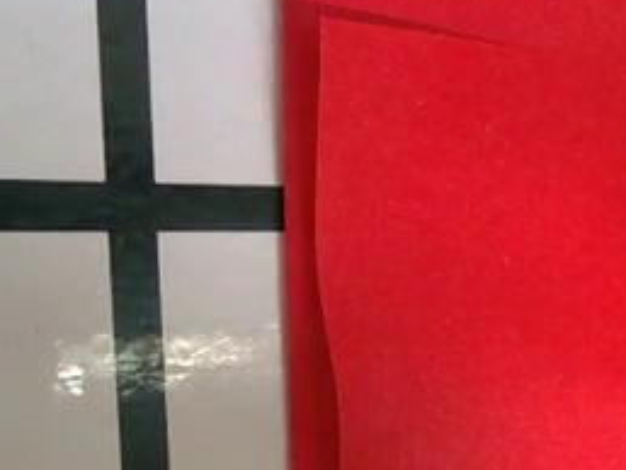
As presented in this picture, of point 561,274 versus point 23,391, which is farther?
point 561,274

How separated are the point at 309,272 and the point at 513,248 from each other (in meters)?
0.02

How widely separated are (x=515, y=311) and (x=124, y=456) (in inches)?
1.60

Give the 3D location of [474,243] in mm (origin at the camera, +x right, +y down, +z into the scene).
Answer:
(16, 1, 95)

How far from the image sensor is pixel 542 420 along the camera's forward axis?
0.316 ft

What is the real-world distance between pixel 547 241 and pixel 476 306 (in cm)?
1.1

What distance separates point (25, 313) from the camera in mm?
78

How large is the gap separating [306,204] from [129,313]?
18 millimetres

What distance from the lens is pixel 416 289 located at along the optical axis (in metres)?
0.09

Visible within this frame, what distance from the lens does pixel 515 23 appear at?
0.10m

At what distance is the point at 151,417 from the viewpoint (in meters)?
0.08

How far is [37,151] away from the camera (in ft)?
0.26

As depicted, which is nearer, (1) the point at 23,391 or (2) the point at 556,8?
(1) the point at 23,391

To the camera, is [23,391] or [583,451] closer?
[23,391]

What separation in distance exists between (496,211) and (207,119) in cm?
3.0

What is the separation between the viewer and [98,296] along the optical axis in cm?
8.1

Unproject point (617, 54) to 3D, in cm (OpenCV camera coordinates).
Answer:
(3.3, -2.0, 10.3)

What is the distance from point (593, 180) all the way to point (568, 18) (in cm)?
1.7

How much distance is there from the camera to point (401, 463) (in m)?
0.09

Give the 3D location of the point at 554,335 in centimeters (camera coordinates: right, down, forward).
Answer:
(2.5, 1.0, 9.8)

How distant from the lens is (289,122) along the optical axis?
0.09 m
